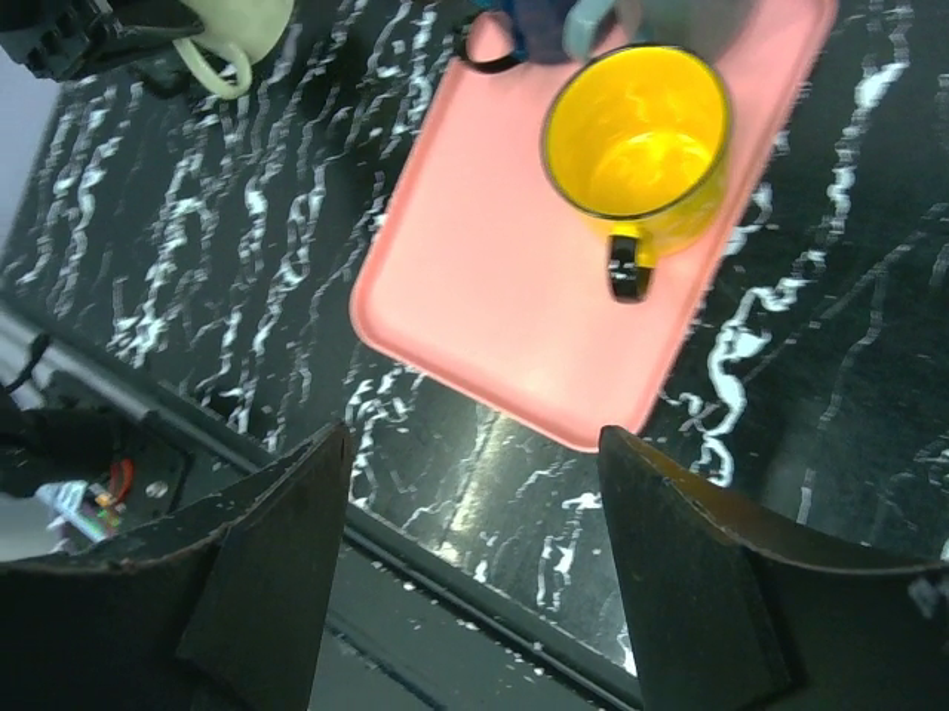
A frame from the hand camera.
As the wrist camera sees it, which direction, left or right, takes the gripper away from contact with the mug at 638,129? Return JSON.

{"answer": "left"}

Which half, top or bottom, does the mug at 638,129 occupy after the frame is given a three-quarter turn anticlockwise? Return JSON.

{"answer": "bottom"}

